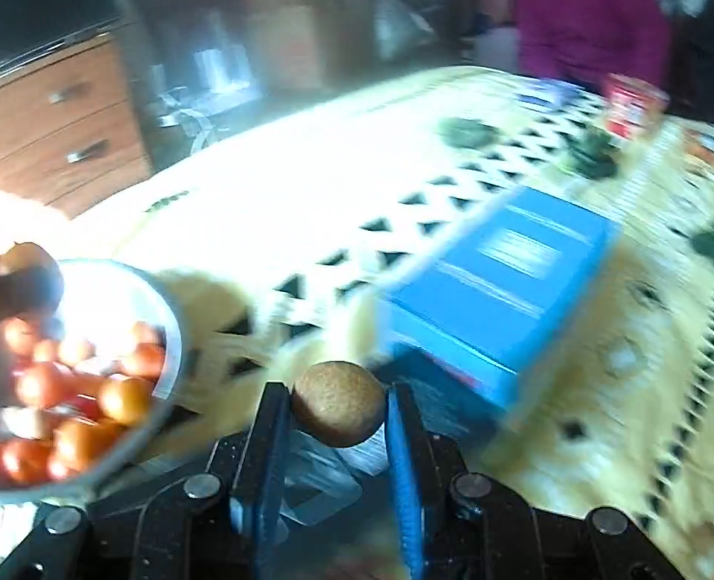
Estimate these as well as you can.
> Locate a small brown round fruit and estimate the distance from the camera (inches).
(x=338, y=406), 4.4 inches
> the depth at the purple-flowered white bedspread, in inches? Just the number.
no purple-flowered white bedspread in this image
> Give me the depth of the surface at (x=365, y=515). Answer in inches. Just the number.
6.5
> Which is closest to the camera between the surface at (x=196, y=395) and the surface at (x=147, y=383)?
surface at (x=147, y=383)
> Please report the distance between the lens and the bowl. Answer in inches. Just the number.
16.1
